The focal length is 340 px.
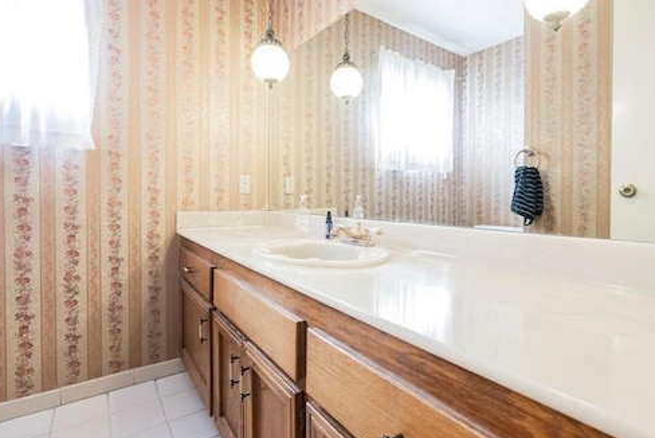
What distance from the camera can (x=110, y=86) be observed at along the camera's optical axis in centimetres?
170

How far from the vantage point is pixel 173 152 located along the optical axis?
1890 mm

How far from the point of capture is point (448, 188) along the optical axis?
117 cm

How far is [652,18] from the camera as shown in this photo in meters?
0.72

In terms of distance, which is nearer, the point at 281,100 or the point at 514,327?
the point at 514,327

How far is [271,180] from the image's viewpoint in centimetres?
220

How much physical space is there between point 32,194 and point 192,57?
1.06 meters

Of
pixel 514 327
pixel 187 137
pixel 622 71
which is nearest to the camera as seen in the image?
pixel 514 327

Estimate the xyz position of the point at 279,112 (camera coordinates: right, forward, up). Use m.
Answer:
(-0.30, 2.11, 0.67)

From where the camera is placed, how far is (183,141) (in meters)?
1.92

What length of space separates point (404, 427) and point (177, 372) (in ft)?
5.95

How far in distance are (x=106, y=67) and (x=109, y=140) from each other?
364mm

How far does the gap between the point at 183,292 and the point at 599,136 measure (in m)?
1.85

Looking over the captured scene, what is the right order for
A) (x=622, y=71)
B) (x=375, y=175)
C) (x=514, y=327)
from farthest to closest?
1. (x=375, y=175)
2. (x=622, y=71)
3. (x=514, y=327)

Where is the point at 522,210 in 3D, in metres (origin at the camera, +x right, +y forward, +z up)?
(0.54, 0.96, 0.03)

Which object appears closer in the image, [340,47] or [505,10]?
[505,10]

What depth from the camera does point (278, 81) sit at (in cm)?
196

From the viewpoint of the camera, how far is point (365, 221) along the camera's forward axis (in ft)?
4.82

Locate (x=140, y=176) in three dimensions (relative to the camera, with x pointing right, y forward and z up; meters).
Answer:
(-1.00, 1.81, 0.23)

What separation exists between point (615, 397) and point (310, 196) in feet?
5.37

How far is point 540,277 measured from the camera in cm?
85

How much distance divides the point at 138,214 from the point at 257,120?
0.88m

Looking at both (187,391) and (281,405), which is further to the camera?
(187,391)
